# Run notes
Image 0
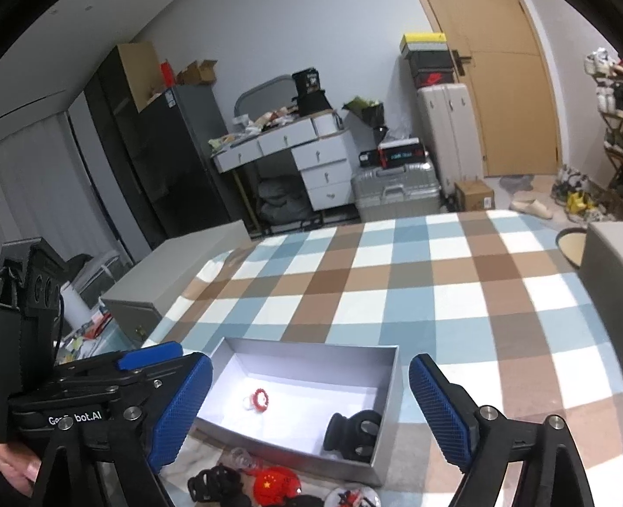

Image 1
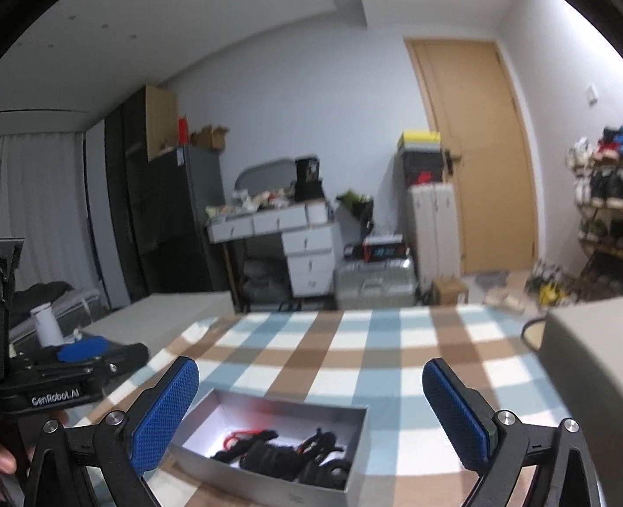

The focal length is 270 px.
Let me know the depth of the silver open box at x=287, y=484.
13.7 cm
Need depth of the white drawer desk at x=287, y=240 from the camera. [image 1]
183.1 cm
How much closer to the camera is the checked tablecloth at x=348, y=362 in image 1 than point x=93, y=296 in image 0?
83.6 cm
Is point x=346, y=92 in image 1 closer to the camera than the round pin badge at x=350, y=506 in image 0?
No
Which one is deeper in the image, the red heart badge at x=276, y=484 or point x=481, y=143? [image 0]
Point x=481, y=143
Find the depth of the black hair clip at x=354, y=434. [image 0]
16.0 cm
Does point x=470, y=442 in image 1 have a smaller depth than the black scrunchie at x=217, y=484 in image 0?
Yes
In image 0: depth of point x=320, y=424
20.7 cm
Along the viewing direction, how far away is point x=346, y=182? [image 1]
210.6 cm
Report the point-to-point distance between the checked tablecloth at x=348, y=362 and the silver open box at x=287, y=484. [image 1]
27.3 cm
